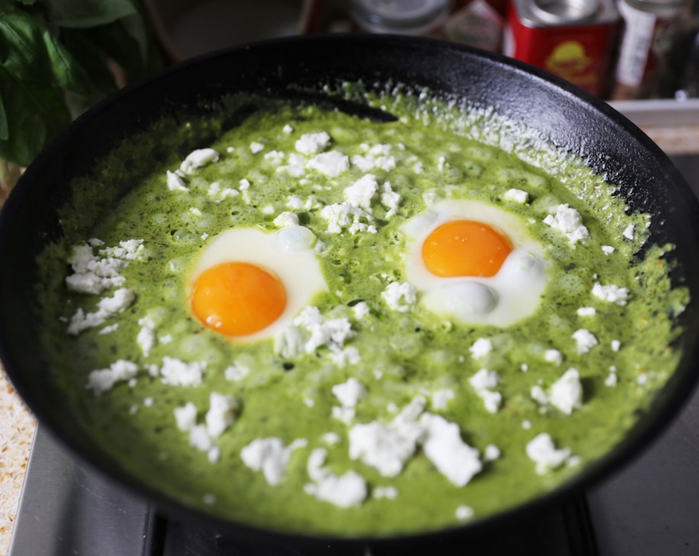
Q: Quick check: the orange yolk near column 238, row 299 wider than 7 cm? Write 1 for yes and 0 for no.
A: 0
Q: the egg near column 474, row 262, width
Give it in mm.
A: Approximately 63 mm.
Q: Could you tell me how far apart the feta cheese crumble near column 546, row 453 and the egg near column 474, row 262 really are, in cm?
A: Just about 9.6 cm.
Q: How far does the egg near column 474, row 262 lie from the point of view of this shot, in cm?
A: Somewhere near 48.3 cm.
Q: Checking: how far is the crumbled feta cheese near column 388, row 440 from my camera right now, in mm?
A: It's 422 mm away.
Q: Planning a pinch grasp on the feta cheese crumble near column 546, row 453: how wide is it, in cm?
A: I'd estimate 1.4 cm.
